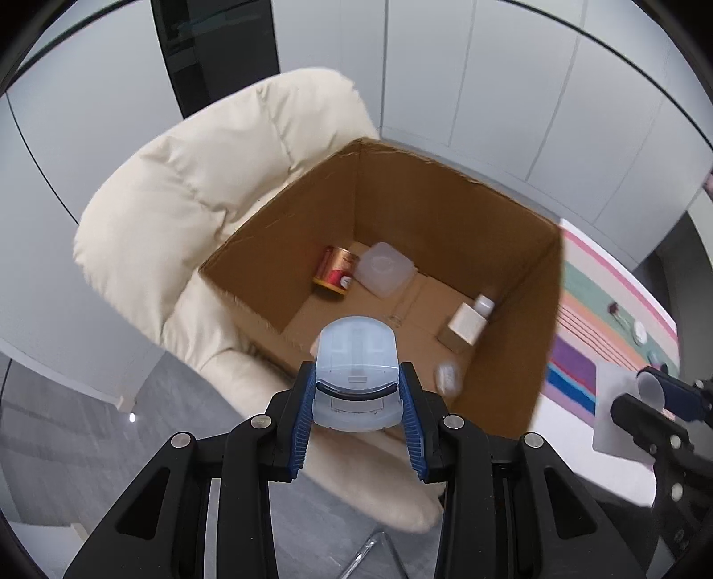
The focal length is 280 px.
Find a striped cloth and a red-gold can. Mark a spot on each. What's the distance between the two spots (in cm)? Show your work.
Striped cloth: pixel (590, 334), depth ≈ 38.8 cm
Red-gold can: pixel (335, 272), depth ≈ 41.6 cm
Offset across the image ≈ 50.1 cm
Depth offset = 41.6 − 38.8 = 2.8 cm
Distance = √(offset across the image² + depth offset²) = √(50.1² + 2.8²) = 50.2 cm
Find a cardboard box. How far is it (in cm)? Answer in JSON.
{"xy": [471, 242], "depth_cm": 37.4}
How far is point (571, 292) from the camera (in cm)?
43.3
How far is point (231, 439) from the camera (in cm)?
6.4
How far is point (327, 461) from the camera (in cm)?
24.4
